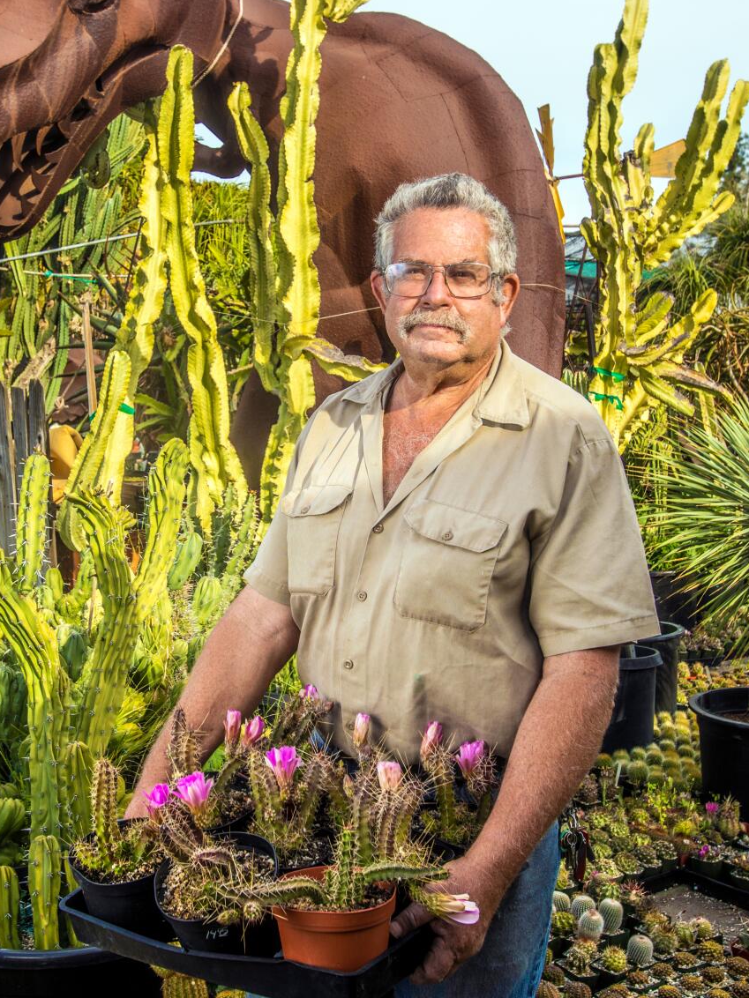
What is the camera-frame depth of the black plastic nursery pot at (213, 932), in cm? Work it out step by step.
Opposite edges: (155, 874), (277, 874)
Real size across the view ≈ 15.7 cm
Size in pixels = 277 − 155 = 122 px
Focal length ≈ 1140 px
Depth = focal length × real size / size in pixels = 1140 × 15.7 / 122 = 146.7 cm
